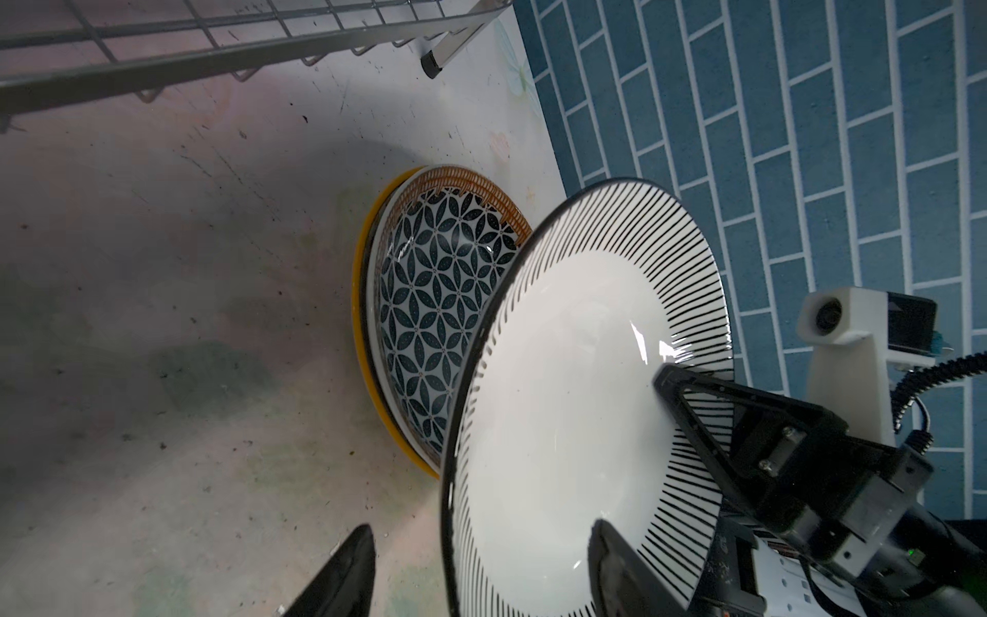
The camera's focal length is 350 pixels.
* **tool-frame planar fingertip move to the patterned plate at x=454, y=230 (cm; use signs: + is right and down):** -2.1, -3.4
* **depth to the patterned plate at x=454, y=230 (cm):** 25.6
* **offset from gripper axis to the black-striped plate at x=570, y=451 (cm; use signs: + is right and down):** +4.1, +3.2
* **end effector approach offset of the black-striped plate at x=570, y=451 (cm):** 5.8
